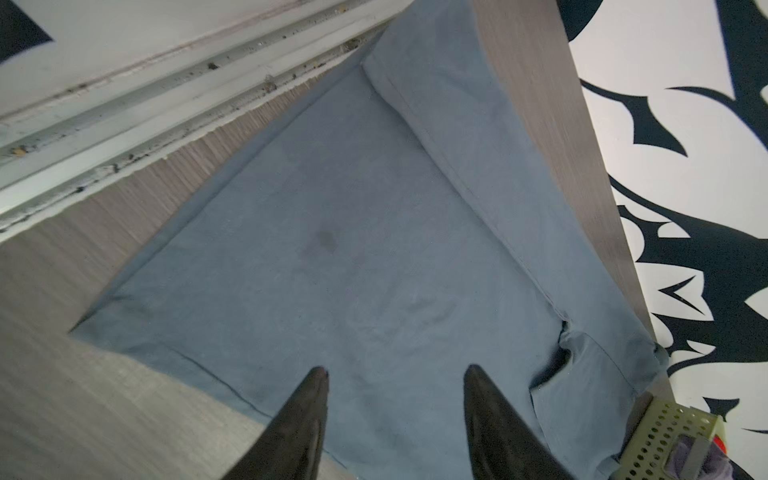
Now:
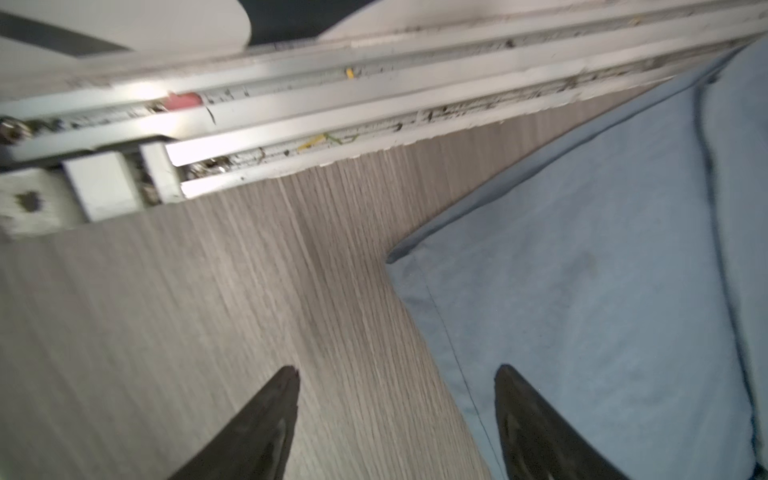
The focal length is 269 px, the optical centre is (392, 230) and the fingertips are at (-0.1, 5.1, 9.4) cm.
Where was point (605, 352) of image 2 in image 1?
[379, 300]
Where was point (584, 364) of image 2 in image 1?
[363, 317]
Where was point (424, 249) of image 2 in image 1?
[117, 302]
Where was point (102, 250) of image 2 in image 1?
out of view
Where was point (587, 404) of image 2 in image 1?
[383, 346]
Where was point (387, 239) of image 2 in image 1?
[72, 309]
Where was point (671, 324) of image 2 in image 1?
[433, 253]
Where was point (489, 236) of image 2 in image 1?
[197, 260]
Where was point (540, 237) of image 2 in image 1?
[261, 237]
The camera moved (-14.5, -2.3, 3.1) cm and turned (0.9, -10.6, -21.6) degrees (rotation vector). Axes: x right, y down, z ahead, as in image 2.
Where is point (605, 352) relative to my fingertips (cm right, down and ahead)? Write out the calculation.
In image 1: (379, 300)
Lens distortion: small
Corrected for the turn = (379, 300) rotated by (-0.9, 10.6, 21.6) degrees = (402, 304)
Shift in x = 402 - 605 = -203 px
Pixels from centre = 402 - 392 = 10 px
Depth = (focal length × move right - pixels from centre × move ahead) / shift = (269 × (-14.5) - 10 × 3.1) / (-203) = (-3900.5 - 31) / (-203) = -3931.5 / (-203) = 19.4 cm
Right of the camera ≈ 15.3 cm
Down from the camera ≈ 8.3 cm
From the fingertips = (right, down, depth) - fingertips = (15.3, 8.3, 19.4) - (-0.1, 5.1, 9.4) = (15.4, 3.2, 10.0) cm
If I closed now, would that point be between the fingertips? no
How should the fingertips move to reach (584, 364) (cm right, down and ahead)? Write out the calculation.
In image 1: (363, 317)
Lens distortion: small
Corrected for the turn = (363, 317) rotated by (-0.9, 10.6, 21.6) degrees = (381, 313)
Shift in x = 381 - 584 = -203 px
Pixels from centre = 381 - 392 = -11 px
Depth = (focal length × move right - pixels from centre × move ahead) / shift = (269 × (-14.5) - (-11) × 3.1) / (-203) = (-3900.5 - (-34.1)) / (-203) = -3866.4 / (-203) = 19.0 cm
Right of the camera ≈ 13.5 cm
Down from the camera ≈ 8.9 cm
From the fingertips = (right, down, depth) - fingertips = (13.5, 8.9, 19.0) - (-0.1, 5.1, 9.4) = (13.6, 3.8, 9.6) cm
If I closed now, would that point be between the fingertips? no
